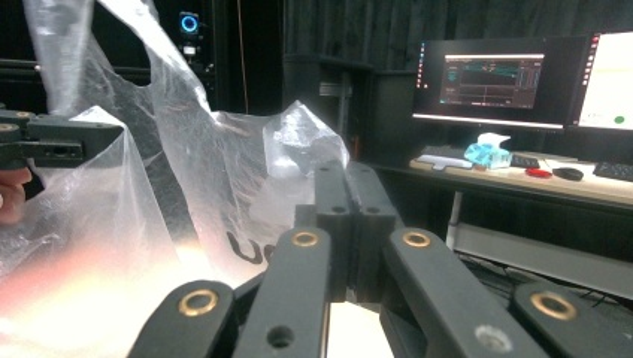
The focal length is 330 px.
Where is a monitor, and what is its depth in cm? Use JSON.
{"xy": [491, 82], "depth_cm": 134.8}
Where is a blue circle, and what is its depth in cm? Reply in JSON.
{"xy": [190, 21], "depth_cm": 134.0}
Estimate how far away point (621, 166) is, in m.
1.102
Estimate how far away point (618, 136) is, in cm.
117.5
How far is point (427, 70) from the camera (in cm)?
147.8
